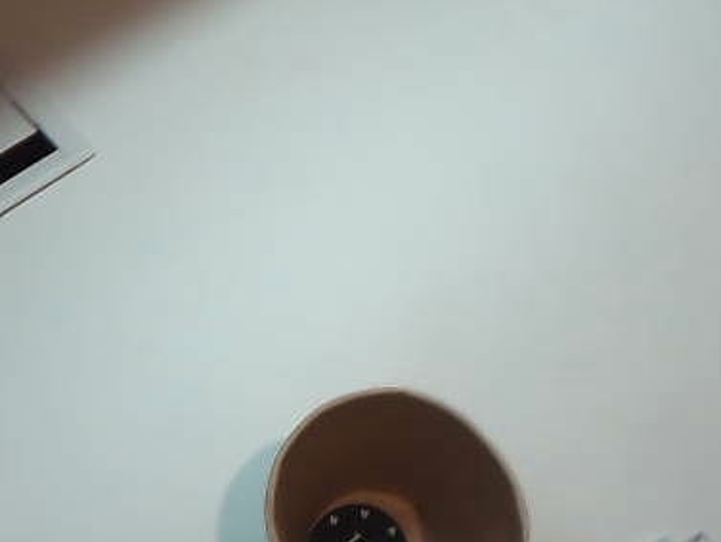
The camera sees the point at x=553, y=424 at a depth of 36.8 centimetres.
Of the point at x=718, y=102 and the point at x=438, y=406, the one farther from the camera is the point at x=718, y=102.
Measured from the camera, the point at x=438, y=339 is 38.1 centimetres away.
Relative to the camera, the point at x=205, y=236 sits at a depth of 39.7 centimetres.
